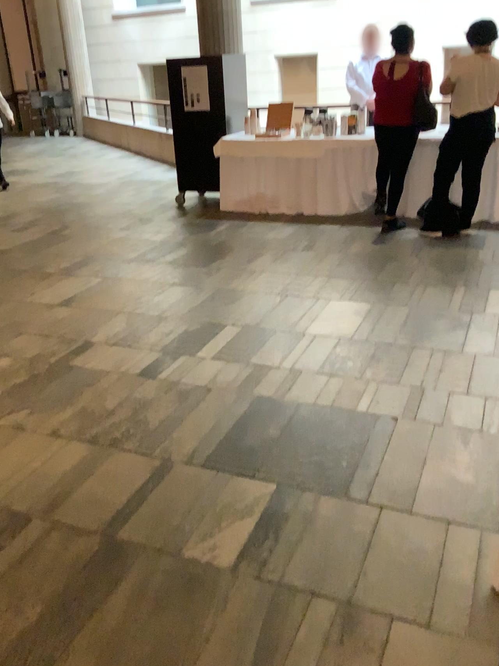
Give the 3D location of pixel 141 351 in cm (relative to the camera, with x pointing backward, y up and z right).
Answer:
(-349, -11, -61)

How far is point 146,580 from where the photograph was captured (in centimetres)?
193

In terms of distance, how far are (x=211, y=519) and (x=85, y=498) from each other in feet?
1.64

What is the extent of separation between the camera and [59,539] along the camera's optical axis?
212 centimetres

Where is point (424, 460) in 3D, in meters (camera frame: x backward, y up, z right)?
(-2.43, -0.50, 0.68)

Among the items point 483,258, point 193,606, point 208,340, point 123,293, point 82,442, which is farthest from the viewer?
point 483,258

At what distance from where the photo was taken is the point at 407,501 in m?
2.21

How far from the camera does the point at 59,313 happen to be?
13.4ft

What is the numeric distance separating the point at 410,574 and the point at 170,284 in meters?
3.07

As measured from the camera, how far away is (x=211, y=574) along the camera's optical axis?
194cm

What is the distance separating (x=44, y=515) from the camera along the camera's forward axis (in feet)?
7.33

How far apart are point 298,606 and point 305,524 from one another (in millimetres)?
353

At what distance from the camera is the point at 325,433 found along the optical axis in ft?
8.64

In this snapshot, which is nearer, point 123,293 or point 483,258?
point 123,293

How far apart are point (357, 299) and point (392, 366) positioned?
101cm

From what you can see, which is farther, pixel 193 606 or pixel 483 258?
pixel 483 258

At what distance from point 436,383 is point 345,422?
57cm

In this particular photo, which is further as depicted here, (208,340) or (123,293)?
(123,293)

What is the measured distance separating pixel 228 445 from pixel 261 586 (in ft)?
2.54

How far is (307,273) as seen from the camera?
4.68m

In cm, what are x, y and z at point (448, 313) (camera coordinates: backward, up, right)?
(-379, 12, 121)

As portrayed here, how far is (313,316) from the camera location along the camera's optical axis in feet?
12.7

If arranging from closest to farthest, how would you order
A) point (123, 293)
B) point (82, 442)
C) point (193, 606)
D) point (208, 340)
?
point (193, 606) < point (82, 442) < point (208, 340) < point (123, 293)
